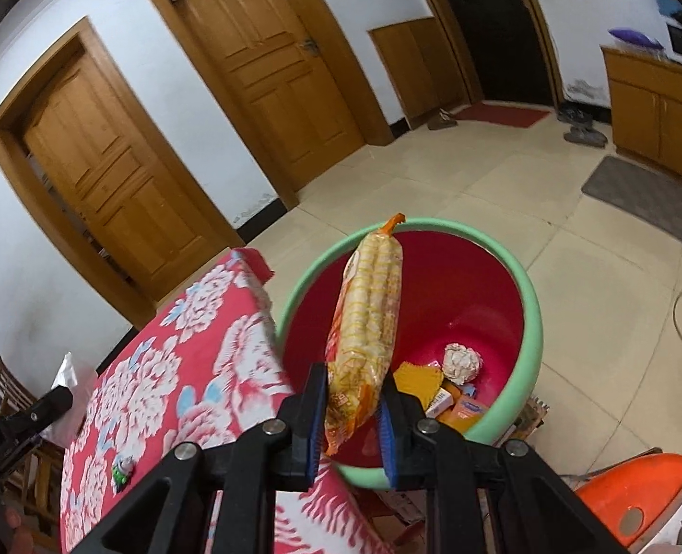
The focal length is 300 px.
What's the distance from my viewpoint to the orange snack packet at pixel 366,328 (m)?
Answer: 0.11 meters.
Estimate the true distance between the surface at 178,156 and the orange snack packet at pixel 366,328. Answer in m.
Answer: 1.78 meters.
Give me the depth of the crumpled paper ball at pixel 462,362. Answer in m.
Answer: 0.36 meters.
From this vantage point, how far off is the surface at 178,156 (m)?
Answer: 1.42 meters.
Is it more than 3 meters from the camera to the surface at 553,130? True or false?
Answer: False.
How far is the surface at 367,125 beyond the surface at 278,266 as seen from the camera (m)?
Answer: 0.58 meters.
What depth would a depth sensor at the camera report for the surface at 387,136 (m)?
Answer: 2.02 meters.
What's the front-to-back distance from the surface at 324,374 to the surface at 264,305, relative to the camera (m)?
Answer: 0.24 meters.
